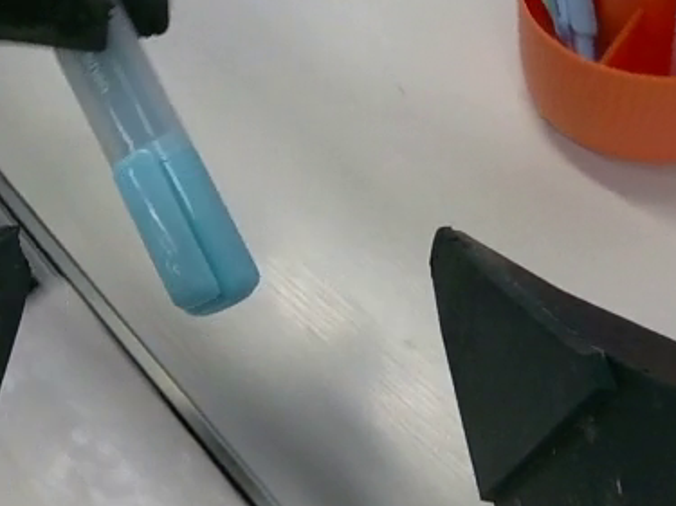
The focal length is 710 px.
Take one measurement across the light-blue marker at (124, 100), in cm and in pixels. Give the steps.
Real size ≈ 2.1 cm
Edges: (87, 119), (159, 83)
Size in pixels = √((159 - 87)² + (119 - 83)²) = 80 px
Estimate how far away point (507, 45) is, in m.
0.48
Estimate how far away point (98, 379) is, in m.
0.43
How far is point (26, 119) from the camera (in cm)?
58.9
